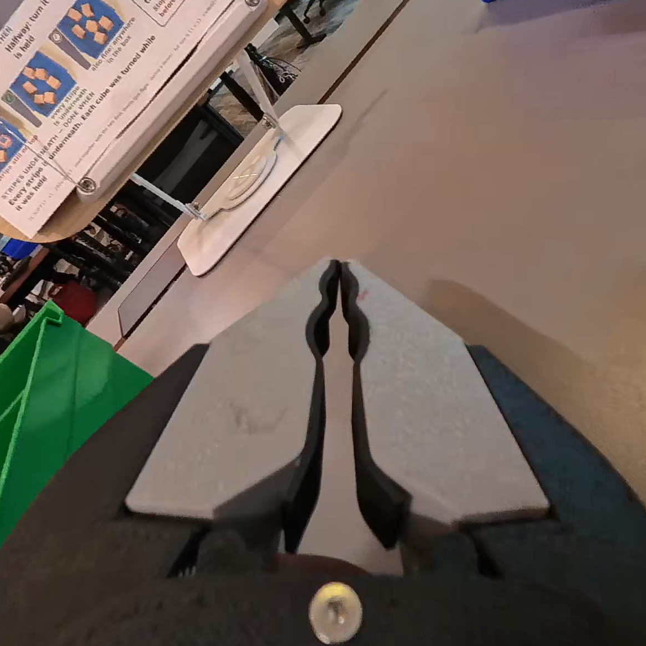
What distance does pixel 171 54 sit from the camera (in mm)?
337

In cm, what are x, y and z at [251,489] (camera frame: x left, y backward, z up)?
(1.0, -6.9, -2.5)

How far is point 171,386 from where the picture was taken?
87mm

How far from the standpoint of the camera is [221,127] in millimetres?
1874

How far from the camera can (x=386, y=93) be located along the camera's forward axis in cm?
38.6

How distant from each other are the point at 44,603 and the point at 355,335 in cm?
7.5

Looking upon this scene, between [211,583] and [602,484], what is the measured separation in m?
0.058

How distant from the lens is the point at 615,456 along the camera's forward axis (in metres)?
0.130

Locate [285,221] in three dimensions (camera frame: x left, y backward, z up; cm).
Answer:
(3.1, -38.3, 9.0)

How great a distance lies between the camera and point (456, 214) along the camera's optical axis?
9.28 inches

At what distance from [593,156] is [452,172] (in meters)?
0.081

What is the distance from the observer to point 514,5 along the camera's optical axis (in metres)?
0.316

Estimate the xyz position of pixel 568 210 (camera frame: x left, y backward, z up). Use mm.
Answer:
(-107, -186, 50)

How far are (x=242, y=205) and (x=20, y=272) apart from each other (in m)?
2.007

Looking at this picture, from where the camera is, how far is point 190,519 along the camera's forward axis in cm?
6.6

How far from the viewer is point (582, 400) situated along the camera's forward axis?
0.473 ft
